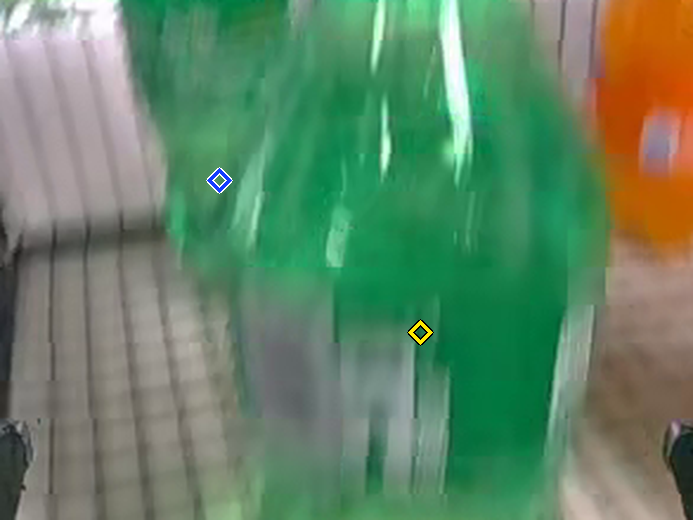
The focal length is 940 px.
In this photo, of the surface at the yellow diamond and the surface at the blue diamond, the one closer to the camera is the surface at the yellow diamond.
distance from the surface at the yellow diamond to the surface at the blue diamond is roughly sixteen centimetres
